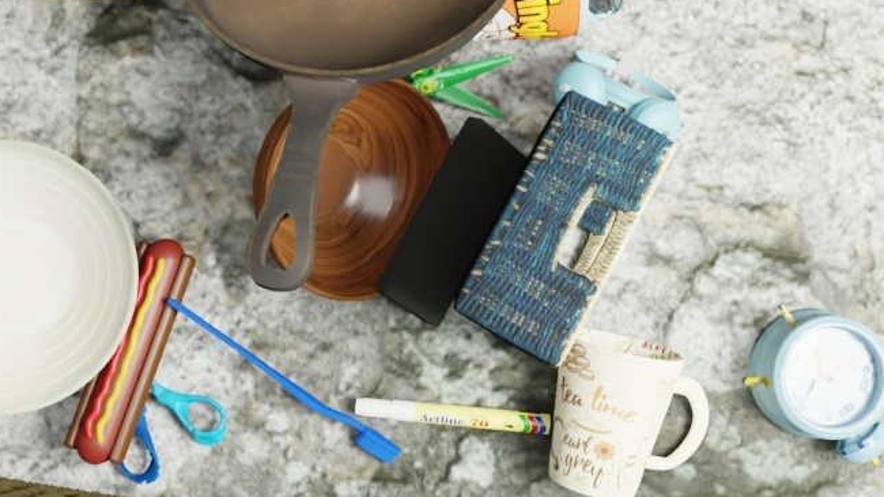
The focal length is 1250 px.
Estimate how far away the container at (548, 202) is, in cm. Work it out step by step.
Edges: (622, 112), (503, 339)
Physical size ≈ 15.9 cm
Size in the image = √((622 − 503)² + (339 − 112)²) = 256 px
Distance = focal length × physical size / size in the image = 1250 × 15.9 / 256 = 77.6 cm
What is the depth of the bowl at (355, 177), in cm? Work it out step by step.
Edges: (407, 82), (306, 287)
Physical size ≈ 15.0 cm
Size in the image = √((407 − 306)² + (287 − 82)²) = 229 px
Distance = focal length × physical size / size in the image = 1250 × 15.0 / 229 = 81.9 cm
